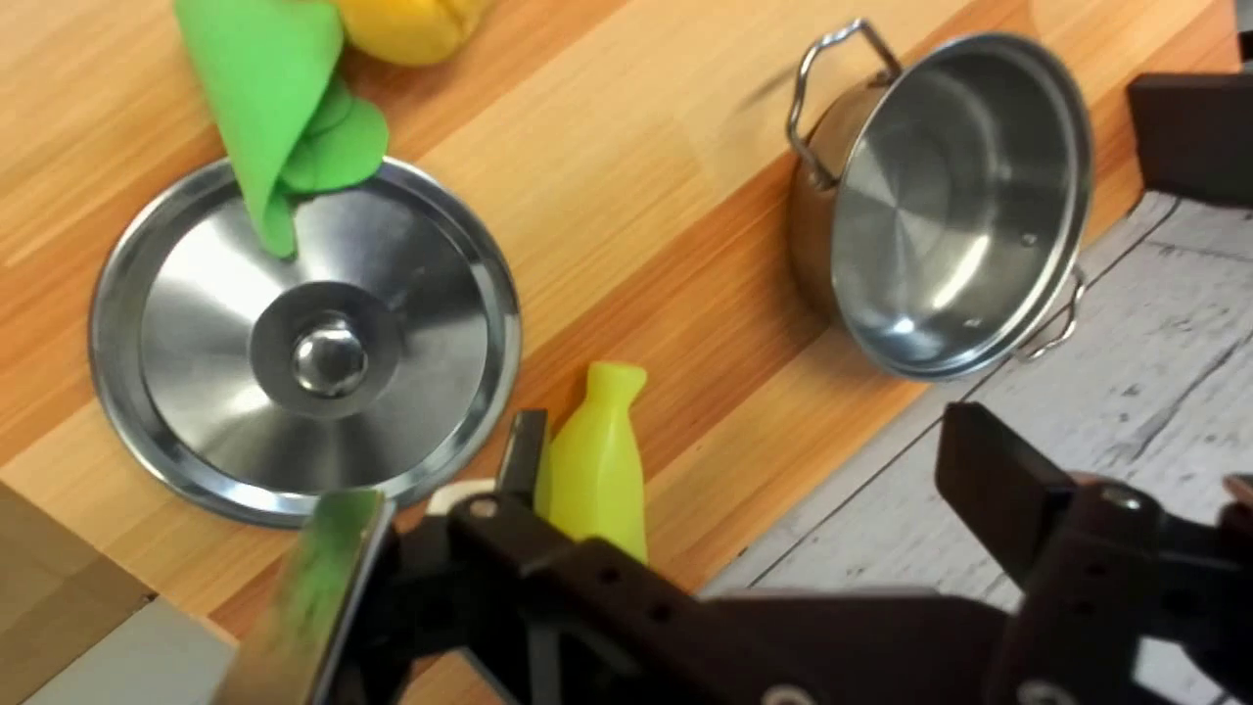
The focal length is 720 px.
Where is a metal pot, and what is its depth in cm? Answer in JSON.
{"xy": [942, 184], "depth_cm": 22.8}
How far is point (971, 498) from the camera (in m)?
0.150
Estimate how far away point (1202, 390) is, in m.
0.211
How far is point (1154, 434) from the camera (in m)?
0.210
